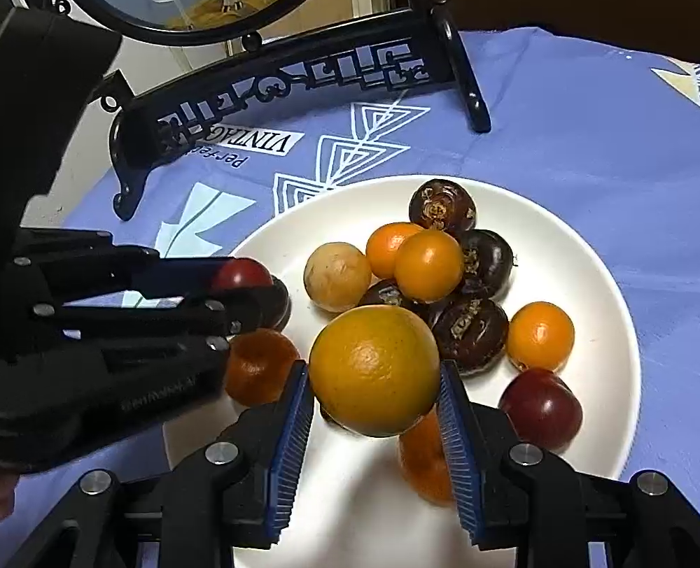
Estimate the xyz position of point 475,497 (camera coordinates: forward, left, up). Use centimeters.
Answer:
(7.1, -2.3, -4.0)

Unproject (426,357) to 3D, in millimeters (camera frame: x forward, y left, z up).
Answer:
(110, -20, -19)

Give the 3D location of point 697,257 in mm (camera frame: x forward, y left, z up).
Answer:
(208, -219, 14)

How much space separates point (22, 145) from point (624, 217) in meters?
0.309

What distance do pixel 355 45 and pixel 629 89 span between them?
268 mm

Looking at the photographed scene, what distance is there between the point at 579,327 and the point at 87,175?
1390 mm

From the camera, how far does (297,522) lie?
0.197 m

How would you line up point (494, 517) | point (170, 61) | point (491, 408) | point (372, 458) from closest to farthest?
point (494, 517) < point (491, 408) < point (372, 458) < point (170, 61)

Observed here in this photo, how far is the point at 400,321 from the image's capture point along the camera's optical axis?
112 millimetres

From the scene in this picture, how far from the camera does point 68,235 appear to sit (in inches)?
6.15

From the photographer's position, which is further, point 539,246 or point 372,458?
point 539,246

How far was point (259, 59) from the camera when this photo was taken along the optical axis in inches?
14.26

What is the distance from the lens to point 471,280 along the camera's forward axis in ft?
0.727

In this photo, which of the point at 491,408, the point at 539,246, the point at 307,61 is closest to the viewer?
the point at 491,408

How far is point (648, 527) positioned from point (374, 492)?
16.3cm

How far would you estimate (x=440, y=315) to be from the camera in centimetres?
22.1

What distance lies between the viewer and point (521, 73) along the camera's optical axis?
0.371m

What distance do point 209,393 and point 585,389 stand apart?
0.556 ft

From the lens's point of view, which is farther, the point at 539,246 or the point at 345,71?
the point at 345,71

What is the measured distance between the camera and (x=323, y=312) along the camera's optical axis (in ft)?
0.882

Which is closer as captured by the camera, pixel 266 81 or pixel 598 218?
pixel 598 218

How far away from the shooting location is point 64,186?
1092 millimetres

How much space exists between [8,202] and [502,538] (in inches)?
4.54
